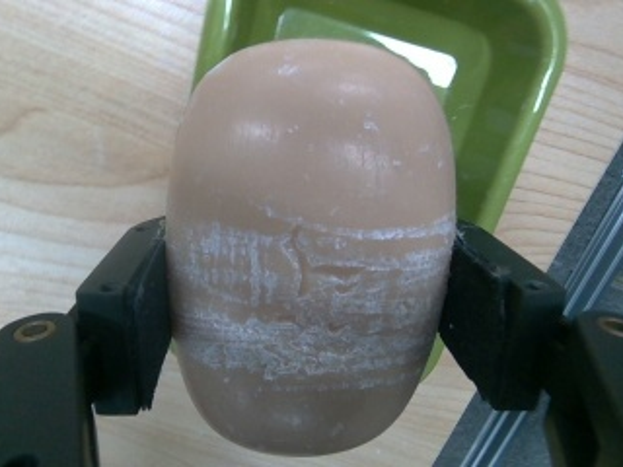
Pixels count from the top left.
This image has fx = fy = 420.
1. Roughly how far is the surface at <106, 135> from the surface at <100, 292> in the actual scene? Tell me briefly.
Around 0.096 meters.
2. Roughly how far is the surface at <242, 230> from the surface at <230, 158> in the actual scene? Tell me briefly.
Around 0.011 meters.
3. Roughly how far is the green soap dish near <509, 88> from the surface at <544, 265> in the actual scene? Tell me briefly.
Around 0.079 meters.
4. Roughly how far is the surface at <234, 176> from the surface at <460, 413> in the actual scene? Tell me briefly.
Around 0.173 meters.
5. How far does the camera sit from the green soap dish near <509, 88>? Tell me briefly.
Depth: 0.129 meters.
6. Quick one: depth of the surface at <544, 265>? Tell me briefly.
Looks like 0.175 meters.
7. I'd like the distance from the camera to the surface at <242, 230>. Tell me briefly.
Looks like 0.067 meters.
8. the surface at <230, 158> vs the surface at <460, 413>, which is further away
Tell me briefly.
The surface at <460, 413>, I'd say.
